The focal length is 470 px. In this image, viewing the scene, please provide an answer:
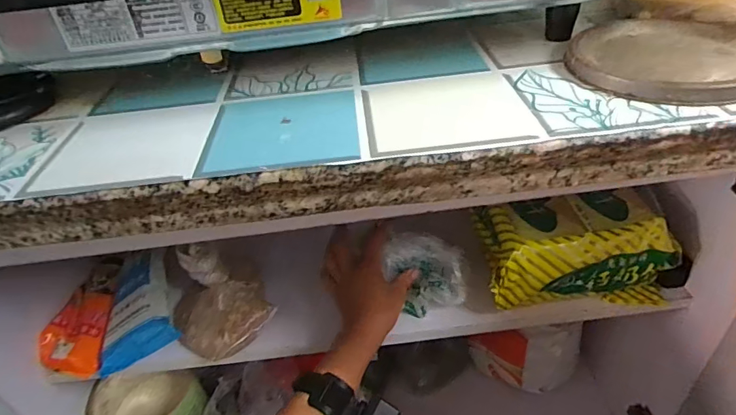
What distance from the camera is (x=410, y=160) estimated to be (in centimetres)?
26.0

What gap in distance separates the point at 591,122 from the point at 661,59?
0.308ft

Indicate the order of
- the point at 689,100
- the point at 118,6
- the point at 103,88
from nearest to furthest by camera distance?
the point at 689,100 → the point at 118,6 → the point at 103,88

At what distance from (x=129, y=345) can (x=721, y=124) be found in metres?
0.560

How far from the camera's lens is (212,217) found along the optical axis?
0.282m

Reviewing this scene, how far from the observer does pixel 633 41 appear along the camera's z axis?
1.130 feet

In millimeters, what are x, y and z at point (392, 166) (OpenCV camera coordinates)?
(13, -22, 261)

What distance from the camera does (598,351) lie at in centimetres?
77.0

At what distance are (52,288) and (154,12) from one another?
0.406 m

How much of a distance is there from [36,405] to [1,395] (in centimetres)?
5.0

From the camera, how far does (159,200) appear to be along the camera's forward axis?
26.6cm

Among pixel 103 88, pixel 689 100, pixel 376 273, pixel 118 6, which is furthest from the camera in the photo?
pixel 376 273

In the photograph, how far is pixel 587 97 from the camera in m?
0.296

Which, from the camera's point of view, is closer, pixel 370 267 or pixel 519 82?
pixel 519 82

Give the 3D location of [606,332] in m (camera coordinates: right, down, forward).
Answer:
(0.391, 0.206, 0.771)

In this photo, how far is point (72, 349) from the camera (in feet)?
1.794

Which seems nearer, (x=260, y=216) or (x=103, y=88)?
(x=260, y=216)

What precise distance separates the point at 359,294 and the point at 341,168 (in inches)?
11.08

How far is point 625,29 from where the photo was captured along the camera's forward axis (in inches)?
14.17

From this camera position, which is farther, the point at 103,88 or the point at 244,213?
the point at 103,88

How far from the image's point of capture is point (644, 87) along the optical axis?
0.931 ft

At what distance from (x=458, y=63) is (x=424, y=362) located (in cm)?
59.3

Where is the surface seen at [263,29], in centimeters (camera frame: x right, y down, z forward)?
(-7.0, -11.9, 31.9)
